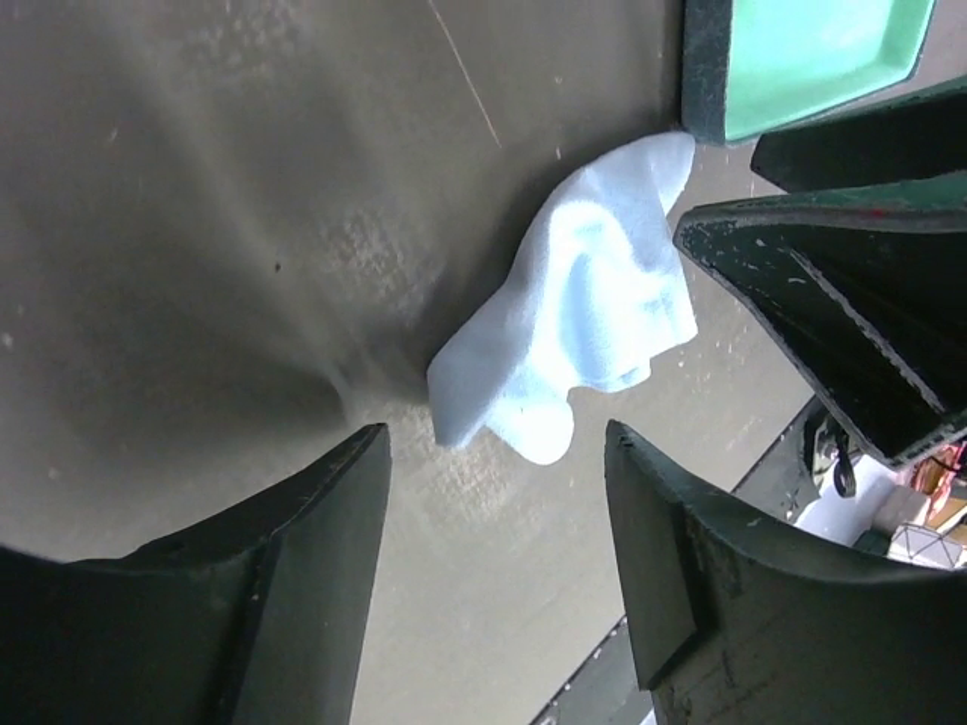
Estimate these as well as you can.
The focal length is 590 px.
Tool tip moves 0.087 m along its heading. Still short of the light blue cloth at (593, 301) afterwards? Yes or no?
No.
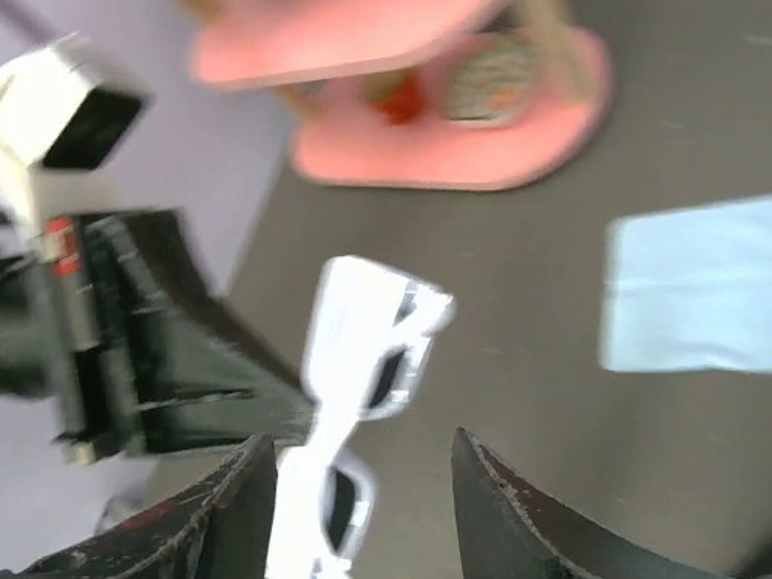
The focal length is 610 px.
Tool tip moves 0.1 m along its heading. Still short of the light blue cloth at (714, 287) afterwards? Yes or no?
Yes.
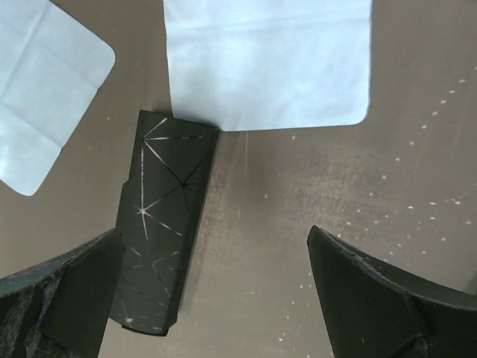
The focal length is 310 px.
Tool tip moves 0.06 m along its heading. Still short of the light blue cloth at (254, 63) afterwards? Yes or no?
Yes.
